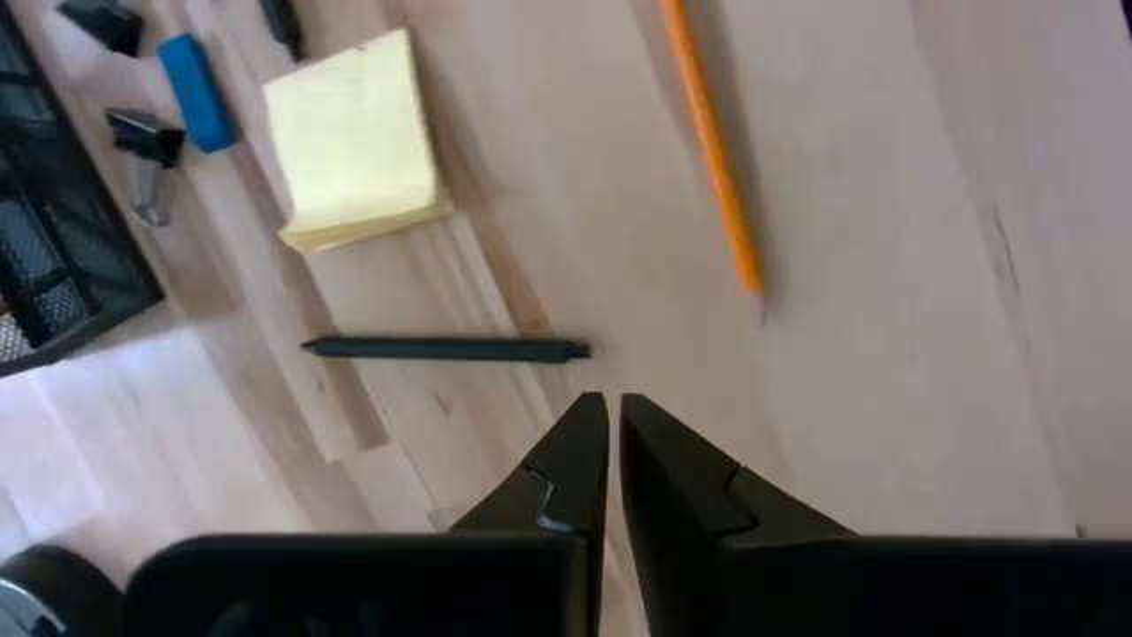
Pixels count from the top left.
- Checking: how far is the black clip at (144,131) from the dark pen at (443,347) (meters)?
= 0.177
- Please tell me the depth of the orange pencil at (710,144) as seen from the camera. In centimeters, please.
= 20.8
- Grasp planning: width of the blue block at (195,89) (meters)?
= 0.021
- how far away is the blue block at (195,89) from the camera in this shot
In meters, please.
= 0.260
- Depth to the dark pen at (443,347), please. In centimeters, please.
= 25.9
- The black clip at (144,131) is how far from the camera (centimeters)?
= 26.8
